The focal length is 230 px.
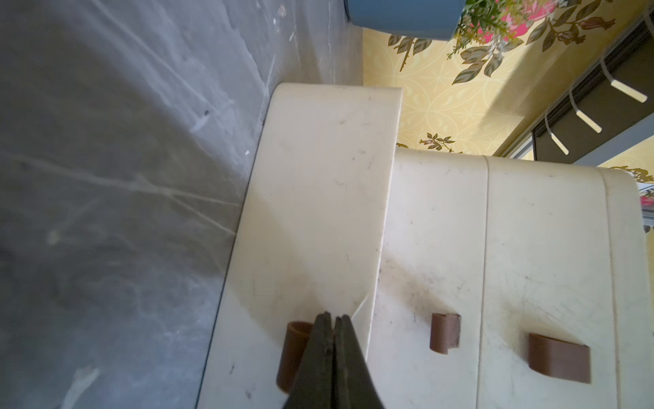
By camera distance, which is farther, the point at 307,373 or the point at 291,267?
the point at 291,267

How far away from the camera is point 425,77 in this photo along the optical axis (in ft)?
1.576

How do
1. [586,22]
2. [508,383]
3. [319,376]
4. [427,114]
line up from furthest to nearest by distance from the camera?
1. [427,114]
2. [586,22]
3. [508,383]
4. [319,376]

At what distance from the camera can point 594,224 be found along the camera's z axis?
0.161 m

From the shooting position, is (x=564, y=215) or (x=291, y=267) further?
(x=564, y=215)

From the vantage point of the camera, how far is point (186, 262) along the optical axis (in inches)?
3.67

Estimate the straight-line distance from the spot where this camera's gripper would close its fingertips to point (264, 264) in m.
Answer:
0.044

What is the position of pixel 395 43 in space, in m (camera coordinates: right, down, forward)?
(0.125, -0.272, 0.428)

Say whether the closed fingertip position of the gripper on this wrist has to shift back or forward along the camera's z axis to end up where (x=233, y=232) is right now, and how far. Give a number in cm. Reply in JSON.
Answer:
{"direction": "forward", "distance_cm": 2.5}

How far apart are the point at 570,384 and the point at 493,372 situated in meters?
0.043

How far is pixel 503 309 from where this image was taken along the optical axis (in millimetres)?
160

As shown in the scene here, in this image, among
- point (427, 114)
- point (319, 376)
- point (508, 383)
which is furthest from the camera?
point (427, 114)

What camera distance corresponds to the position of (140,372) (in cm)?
8.0

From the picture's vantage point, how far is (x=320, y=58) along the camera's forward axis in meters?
0.210

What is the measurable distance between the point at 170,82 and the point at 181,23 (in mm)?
20

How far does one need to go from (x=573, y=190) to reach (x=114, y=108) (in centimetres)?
26.3

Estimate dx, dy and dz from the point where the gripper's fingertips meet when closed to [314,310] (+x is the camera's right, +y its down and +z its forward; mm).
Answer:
(-7, -1, 14)

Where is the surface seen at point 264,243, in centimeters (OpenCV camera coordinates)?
(-3.4, 2.2, 11.9)

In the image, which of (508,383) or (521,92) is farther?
(521,92)

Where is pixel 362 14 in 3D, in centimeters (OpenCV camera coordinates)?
(3.9, -19.5, 25.8)

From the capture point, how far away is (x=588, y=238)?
0.525 ft

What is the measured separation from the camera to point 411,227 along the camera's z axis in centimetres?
18.6

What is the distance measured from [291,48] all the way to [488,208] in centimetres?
18.2

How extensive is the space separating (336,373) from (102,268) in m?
0.072

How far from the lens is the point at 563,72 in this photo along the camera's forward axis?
411mm

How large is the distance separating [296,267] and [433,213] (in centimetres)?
12.5

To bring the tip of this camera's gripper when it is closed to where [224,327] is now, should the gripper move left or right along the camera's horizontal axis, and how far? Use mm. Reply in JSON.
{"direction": "left", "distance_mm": 52}
